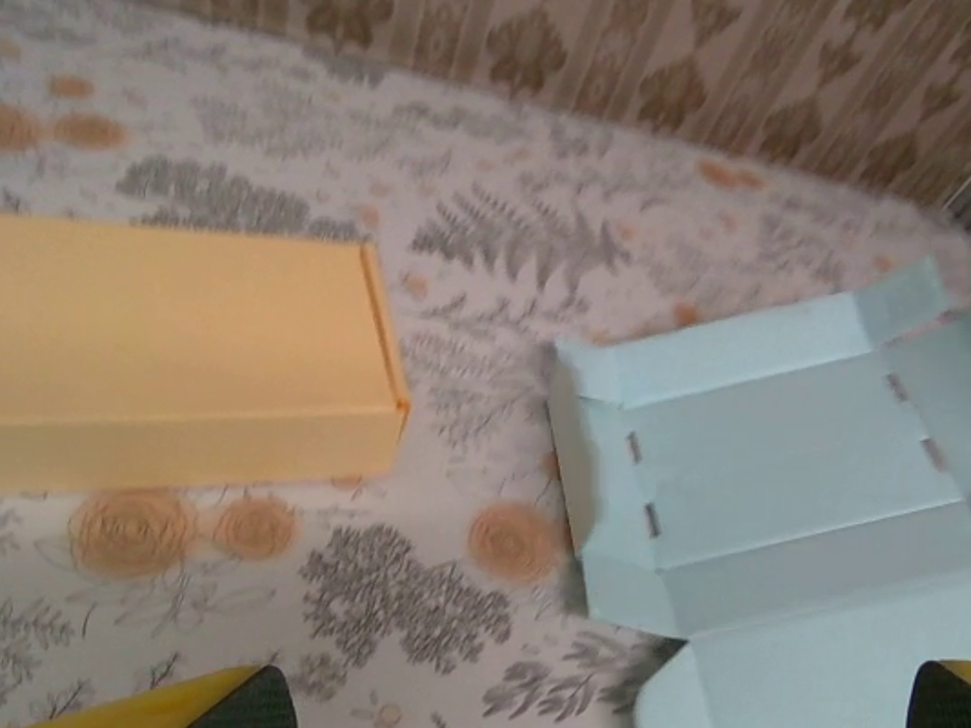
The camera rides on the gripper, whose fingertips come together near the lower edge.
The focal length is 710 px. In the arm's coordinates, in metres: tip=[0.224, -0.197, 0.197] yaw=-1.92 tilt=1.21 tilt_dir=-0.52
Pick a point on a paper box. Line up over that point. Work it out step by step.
Paper box: at (170, 355)
Where the gripper would land: below the image
Offset right in the image ≈ -0.110 m
Offset up in the image ≈ 0.158 m
Image right, in the arm's axes = (cos(yaw), sin(yaw)) = (cos(-1.92), sin(-1.92)) = (-0.342, -0.940)
Image up, in the arm's axes = (-sin(yaw), cos(yaw)) = (0.940, -0.342)
Move = offset right · image right + offset up · image up = -0.110 · (-0.342, -0.940) + 0.158 · (0.940, -0.342) = (0.186, 0.049) m
New position = tip + move = (0.224, -0.197) + (0.186, 0.049) = (0.410, -0.148) m
Distance to move = √(0.186² + 0.049²) = 0.192 m
Already lined up (within 0.02 m)? 0.192 ≥ 0.02, so no
